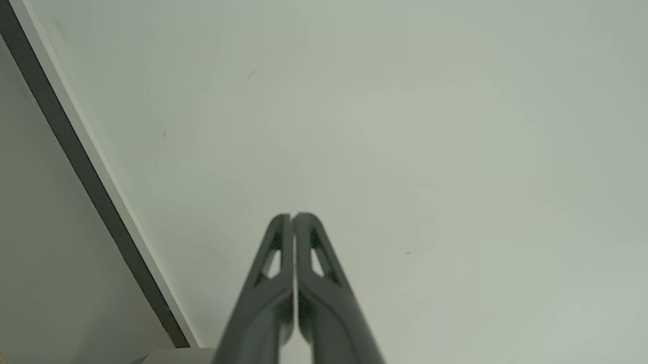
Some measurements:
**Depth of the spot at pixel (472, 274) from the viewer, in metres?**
approximately 0.849m

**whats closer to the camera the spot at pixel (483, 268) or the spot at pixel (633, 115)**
the spot at pixel (633, 115)

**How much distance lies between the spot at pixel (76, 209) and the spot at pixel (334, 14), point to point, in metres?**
approximately 0.572m

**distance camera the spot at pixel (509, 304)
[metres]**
approximately 0.896m

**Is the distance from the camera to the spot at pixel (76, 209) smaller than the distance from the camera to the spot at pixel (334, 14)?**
no

